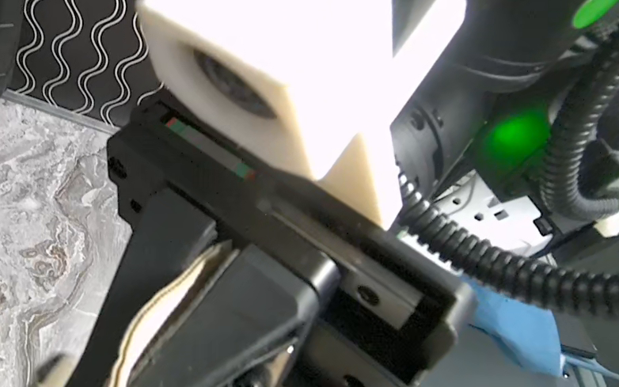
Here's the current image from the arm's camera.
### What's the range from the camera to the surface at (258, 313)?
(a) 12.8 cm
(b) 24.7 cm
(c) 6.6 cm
a

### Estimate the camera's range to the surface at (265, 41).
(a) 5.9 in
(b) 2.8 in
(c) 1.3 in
b

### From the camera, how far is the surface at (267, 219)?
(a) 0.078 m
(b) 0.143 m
b

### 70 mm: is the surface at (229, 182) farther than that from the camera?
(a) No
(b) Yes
b

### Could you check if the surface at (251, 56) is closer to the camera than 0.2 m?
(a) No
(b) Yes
b

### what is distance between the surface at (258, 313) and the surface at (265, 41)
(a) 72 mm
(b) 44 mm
a

